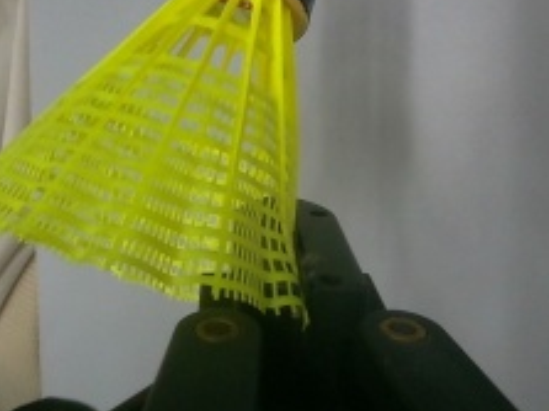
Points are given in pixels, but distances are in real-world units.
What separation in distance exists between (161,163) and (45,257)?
15.1 centimetres

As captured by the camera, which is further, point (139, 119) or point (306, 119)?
point (306, 119)

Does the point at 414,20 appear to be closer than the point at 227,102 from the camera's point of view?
No

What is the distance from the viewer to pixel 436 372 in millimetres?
62

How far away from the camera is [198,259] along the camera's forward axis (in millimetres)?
72

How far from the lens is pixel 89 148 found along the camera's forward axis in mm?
71

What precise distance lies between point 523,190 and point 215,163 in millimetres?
135

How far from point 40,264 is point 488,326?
0.16m

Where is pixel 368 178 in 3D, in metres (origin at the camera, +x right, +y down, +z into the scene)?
(0.031, -0.009, 0.184)

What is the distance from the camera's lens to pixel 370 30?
0.18 metres

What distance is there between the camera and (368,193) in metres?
0.18

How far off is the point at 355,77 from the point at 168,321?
109 millimetres

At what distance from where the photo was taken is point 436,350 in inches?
2.63

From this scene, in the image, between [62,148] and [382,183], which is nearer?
[62,148]

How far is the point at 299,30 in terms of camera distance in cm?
8.4

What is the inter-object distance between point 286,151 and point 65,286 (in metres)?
0.15

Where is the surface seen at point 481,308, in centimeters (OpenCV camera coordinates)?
(6.7, 3.4, 18.0)

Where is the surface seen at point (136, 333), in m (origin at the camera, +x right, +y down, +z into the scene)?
(-0.052, 0.048, 0.196)

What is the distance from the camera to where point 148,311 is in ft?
0.64

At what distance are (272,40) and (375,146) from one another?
110 mm

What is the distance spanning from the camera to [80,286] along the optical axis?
0.652 ft
